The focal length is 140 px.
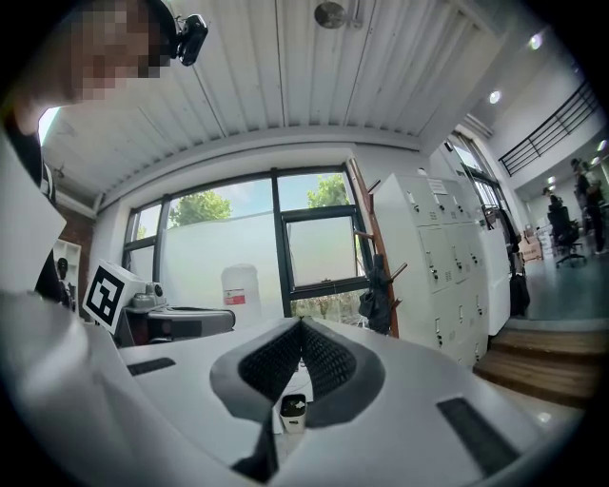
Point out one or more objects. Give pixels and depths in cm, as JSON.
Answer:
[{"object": "stand", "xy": [374, 224], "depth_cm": 54.9}, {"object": "umbrella", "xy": [377, 294], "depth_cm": 46.7}]

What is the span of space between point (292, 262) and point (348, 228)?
77.5cm

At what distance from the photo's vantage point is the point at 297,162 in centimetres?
161.8

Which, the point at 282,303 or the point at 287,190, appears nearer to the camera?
the point at 282,303

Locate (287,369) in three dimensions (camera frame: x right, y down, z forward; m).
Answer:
(-0.011, 0.086, 0.081)

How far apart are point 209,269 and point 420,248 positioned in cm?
192.8

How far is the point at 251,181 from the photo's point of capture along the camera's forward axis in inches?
65.35

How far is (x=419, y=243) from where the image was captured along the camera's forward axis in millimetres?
779

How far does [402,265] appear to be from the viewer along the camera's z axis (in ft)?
1.636

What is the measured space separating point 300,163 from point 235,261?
139.2 centimetres

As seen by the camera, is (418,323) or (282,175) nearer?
(418,323)

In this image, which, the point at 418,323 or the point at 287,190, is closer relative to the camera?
the point at 418,323

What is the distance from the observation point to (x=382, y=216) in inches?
45.68

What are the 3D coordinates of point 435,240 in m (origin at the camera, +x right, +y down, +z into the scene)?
(0.906, -0.039, 0.784)

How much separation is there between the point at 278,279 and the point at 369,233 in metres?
1.046

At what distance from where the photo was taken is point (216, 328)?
0.461ft

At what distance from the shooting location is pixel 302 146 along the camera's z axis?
1.440 m

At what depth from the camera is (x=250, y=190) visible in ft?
5.363
